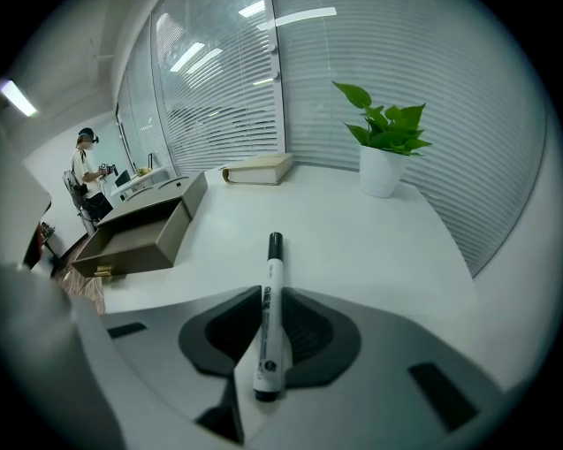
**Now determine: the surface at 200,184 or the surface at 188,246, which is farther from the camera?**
surface at 200,184

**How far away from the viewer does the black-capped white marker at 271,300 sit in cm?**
10.4

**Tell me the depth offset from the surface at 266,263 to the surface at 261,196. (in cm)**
13.1

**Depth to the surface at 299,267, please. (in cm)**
13.7

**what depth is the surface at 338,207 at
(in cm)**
22.7

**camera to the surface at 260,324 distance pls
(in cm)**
9.5

